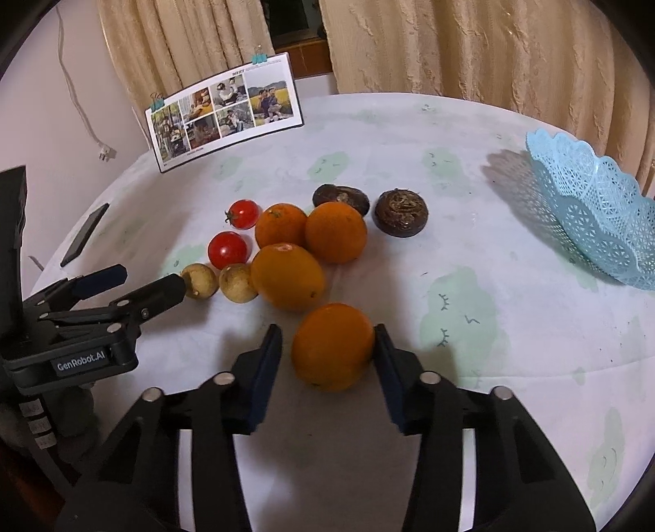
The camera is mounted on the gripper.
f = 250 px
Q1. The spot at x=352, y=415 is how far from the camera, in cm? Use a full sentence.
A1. The spot at x=352, y=415 lies at roughly 10.3 centimeters from the camera.

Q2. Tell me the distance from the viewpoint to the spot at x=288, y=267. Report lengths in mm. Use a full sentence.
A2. The distance between the lens and the spot at x=288, y=267 is 128 millimeters.

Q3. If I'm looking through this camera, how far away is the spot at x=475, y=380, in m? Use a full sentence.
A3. The range from the camera to the spot at x=475, y=380 is 0.100 meters.

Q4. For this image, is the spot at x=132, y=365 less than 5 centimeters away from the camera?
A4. no

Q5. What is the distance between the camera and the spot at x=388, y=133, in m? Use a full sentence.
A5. The distance between the lens and the spot at x=388, y=133 is 0.295 meters.

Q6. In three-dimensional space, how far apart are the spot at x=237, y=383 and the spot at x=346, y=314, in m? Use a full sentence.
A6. The spot at x=346, y=314 lies at a distance from the spot at x=237, y=383 of about 0.056 meters.

